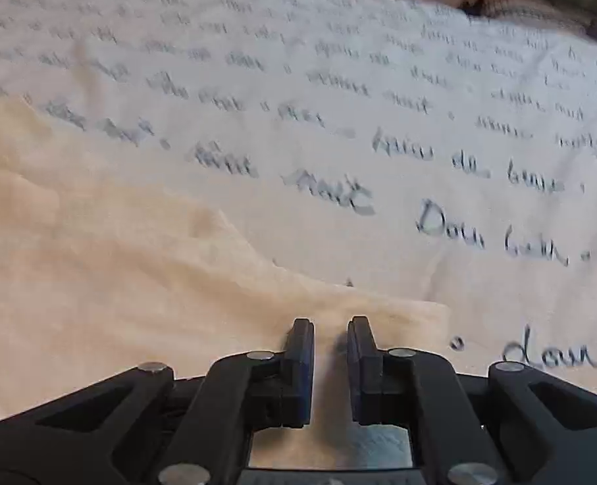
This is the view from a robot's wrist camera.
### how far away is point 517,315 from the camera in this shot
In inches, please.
7.3

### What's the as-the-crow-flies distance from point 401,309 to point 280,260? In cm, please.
6.5

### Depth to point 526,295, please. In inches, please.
7.7

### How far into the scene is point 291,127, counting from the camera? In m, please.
0.286

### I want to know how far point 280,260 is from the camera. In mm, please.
200

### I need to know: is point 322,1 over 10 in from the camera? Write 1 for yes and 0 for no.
1

